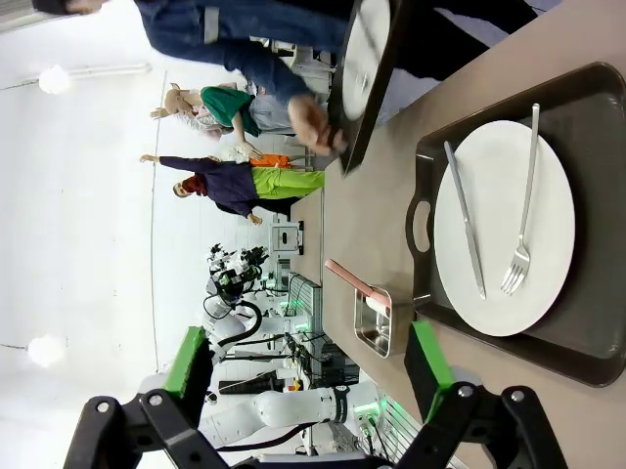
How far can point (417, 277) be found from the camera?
0.57m

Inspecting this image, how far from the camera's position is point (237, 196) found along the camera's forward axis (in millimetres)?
3618

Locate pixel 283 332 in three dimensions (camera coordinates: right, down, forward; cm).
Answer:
(-20.2, 59.4, 221.7)

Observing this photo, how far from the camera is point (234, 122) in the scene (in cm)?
213.9

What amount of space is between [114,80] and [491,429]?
5604 mm

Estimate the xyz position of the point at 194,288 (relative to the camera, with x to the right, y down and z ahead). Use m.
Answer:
(-1.612, 0.652, 4.533)

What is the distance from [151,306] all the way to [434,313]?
452.8 centimetres

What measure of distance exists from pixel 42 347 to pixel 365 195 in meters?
5.13

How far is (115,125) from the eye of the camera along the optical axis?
421.6 centimetres

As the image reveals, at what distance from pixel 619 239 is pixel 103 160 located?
16.880 feet

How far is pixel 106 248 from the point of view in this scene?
13.599ft

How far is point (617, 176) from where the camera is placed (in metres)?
0.24

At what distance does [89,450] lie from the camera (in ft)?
0.22

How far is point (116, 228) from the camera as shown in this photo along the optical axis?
4.20 m

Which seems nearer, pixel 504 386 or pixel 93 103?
pixel 504 386

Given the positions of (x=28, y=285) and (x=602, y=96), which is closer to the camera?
(x=602, y=96)

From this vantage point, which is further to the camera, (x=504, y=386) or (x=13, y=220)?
(x=13, y=220)
